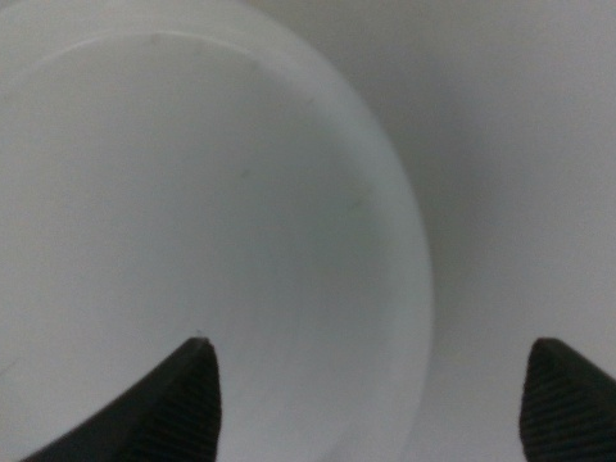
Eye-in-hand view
> Distance from point [606, 69] to point [411, 231]? Give it in centimetres. Tell me briefly.
Around 7.0 centimetres, point to point.
> How far would I have to move to get from point [531, 188] to point [350, 205] in a straight line? Give it in centimetres. Tell me briefly.
My estimate is 5.2 centimetres.
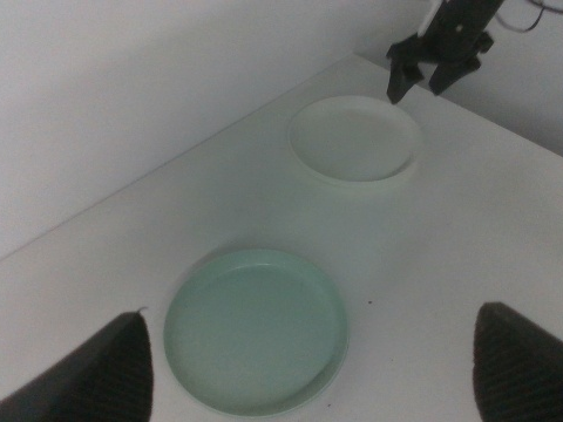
> Distance from point [542, 342] to point [524, 195]? Give it in centimetres. Tell me briefly.
Around 65.3 centimetres, point to point.
> How far would I have to move to get from point [508, 144] to point [8, 122] in a straight line? Give it in centimetres. Tell me briefly.
My estimate is 63.4 centimetres.
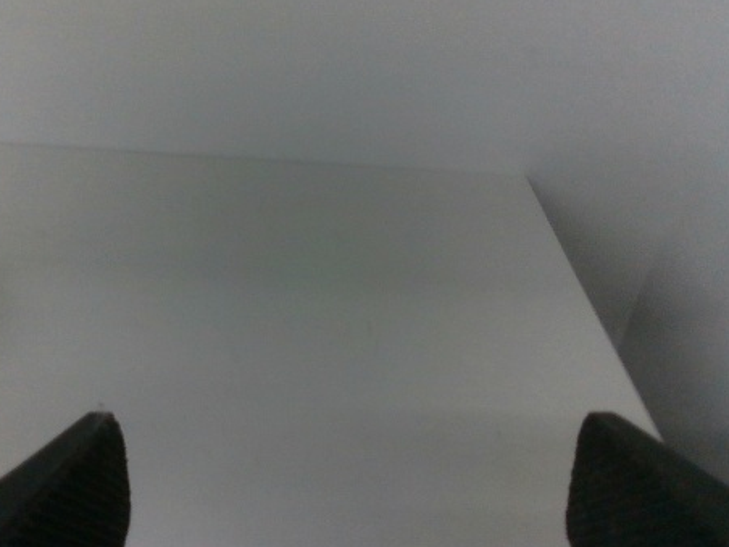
> Distance from point [379, 536] to point [692, 171]? Give it in centimetres. Tell me briefly.
Around 49.0 centimetres, point to point.
> How far would I have to move to get from point [439, 158] to point [81, 473] in a straight line? Give it in centimetres. Tell me briefly.
My estimate is 57.9 centimetres.
